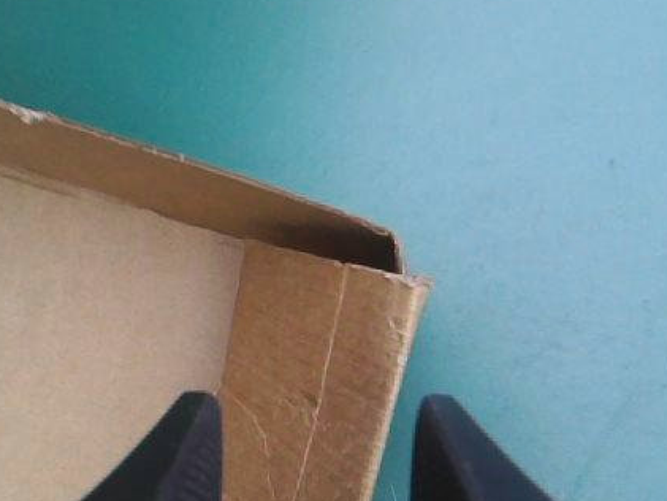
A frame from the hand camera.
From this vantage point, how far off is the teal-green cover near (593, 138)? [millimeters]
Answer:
Around 321 millimeters
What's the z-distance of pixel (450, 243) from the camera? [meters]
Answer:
Around 0.325 meters
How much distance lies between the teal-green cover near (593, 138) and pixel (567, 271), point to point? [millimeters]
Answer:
Around 55 millimeters
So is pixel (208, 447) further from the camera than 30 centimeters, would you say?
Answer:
No
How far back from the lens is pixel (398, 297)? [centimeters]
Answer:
Around 21.9 centimeters
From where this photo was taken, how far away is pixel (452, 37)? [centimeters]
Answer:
Around 33.3 centimeters
